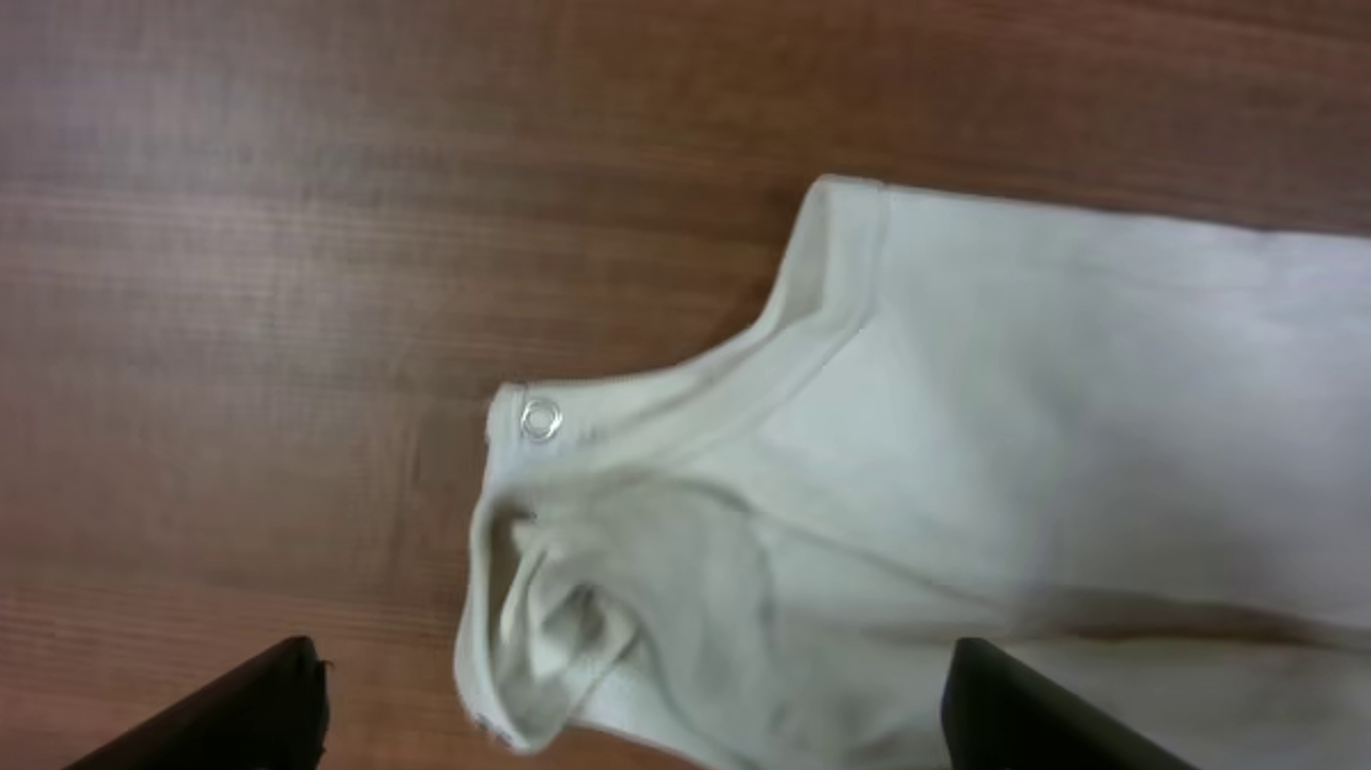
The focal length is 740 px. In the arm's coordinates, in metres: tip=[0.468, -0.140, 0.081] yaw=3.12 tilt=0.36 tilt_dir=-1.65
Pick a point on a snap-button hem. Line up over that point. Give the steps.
Snap-button hem: at (538, 421)
Where the gripper would land: (631, 511)
Offset right in the picture ~ -0.022 m
Offset up in the picture ~ 0.023 m
Picture right, in the arm's axes = (cos(yaw), sin(yaw)) = (cos(3.12), sin(3.12)) = (-1.000, 0.022)
Picture up, in the arm's axes = (-sin(yaw), cos(yaw)) = (-0.022, -1.000)
Move = offset right * picture right + offset up * picture up = -0.022 * (-1.000, 0.022) + 0.023 * (-0.022, -1.000) = (0.021, -0.023) m
Goal = tip + move = (0.468, -0.140) + (0.021, -0.023) = (0.489, -0.163) m
Length of the move = sqrt(0.021**2 + (-0.023)**2) = 0.031 m
Already lined up (within 0.02 m)? 0.031 >= 0.02, so no
